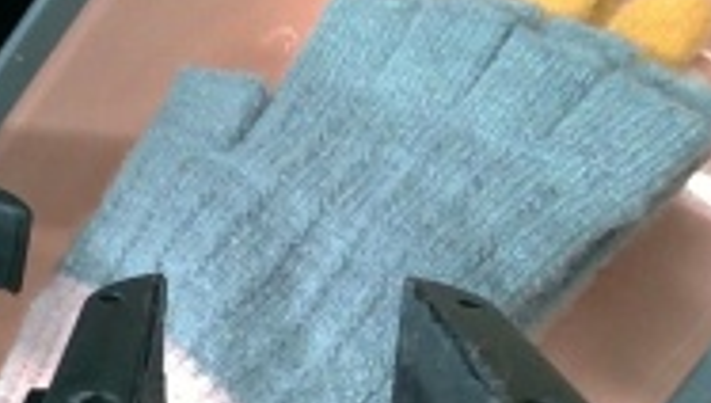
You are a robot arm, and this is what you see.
Input: Camera-to-spot at pixel (x=249, y=112) range? Round it. Don't use digits.
Output: Twenty centimetres.
Input: Which is farther out, the spot at pixel (x=203, y=100) or the grey glove at pixel (x=404, y=184)?
Output: The spot at pixel (x=203, y=100).
Input: Judging from the image, how far is the spot at pixel (x=264, y=176) from the spot at pixel (x=648, y=100)? Round it. Don't use digits.
Output: Eight centimetres.
Input: Compare the depth of the spot at pixel (x=264, y=176) and the spot at pixel (x=146, y=96). Which is farther?
Output: The spot at pixel (x=146, y=96).
Input: Who's farther from the camera here, the spot at pixel (x=100, y=237) or the spot at pixel (x=47, y=138)?
Output: The spot at pixel (x=47, y=138).
